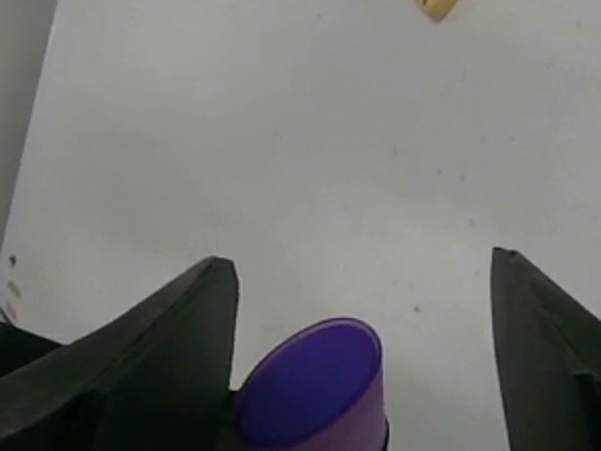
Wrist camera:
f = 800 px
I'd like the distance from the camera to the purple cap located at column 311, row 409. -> The depth is 4.8 inches.
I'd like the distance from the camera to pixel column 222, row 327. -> The depth is 5.6 inches.
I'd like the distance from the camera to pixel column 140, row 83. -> The depth is 22.0 inches.
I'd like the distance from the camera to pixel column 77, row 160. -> The depth is 24.7 inches.
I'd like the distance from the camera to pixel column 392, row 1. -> The depth is 14.7 inches.
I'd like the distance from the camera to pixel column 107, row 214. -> The depth is 23.1 inches.
